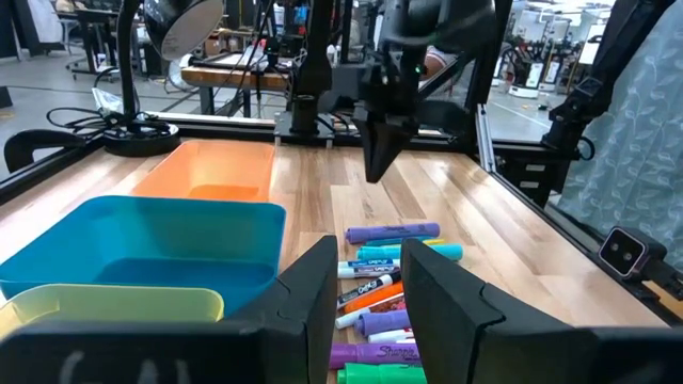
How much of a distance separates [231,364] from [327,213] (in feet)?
1.474

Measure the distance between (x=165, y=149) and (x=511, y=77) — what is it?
4.512 meters

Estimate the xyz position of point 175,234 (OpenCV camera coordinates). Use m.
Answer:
(-0.171, 0.038, 0.350)

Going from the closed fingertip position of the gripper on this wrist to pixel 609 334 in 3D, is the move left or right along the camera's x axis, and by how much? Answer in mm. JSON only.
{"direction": "right", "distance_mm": 18}

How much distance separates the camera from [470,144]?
80.1cm

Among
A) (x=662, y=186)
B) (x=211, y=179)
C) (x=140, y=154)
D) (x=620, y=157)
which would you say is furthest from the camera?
(x=620, y=157)

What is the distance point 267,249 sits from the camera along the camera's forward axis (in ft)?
1.183

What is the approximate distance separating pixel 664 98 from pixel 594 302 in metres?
2.860

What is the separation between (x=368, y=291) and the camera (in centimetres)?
32.3

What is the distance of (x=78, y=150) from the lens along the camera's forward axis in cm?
56.9

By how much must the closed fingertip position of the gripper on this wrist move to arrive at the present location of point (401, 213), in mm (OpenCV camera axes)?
(74, 6, 394)

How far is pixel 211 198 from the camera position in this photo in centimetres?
50.3

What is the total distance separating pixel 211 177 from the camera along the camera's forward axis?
537mm

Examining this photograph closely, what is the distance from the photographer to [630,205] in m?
2.658

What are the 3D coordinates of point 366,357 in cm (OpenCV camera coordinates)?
(1.6, 11.5, 24.6)

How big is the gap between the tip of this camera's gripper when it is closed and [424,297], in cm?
2.7

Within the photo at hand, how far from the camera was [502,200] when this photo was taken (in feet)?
1.912

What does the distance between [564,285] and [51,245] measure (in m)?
0.497

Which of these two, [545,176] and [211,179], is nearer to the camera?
[211,179]

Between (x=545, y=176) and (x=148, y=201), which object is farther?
(x=545, y=176)

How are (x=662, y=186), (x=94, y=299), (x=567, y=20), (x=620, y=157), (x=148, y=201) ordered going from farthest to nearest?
(x=567, y=20) → (x=620, y=157) → (x=662, y=186) → (x=148, y=201) → (x=94, y=299)

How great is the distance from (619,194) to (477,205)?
2.971 meters

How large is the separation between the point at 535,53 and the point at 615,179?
2.042 m

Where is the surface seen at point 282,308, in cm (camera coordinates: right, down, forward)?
(-1.1, 2.0, 6.2)

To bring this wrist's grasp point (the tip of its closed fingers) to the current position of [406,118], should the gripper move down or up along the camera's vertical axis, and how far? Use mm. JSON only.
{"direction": "up", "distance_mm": 103}

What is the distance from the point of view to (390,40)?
1.153ft

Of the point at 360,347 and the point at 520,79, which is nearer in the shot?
the point at 360,347
